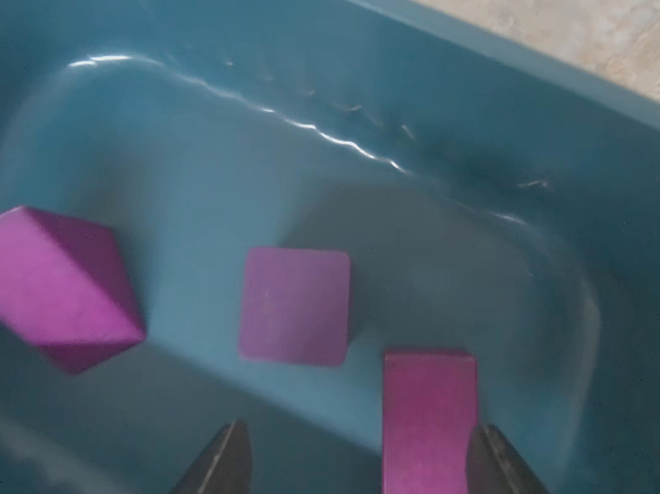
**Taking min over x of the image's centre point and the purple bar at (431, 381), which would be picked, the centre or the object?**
the centre

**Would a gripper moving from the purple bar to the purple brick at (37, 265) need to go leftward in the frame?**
yes

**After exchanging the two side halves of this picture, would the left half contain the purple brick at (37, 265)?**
no

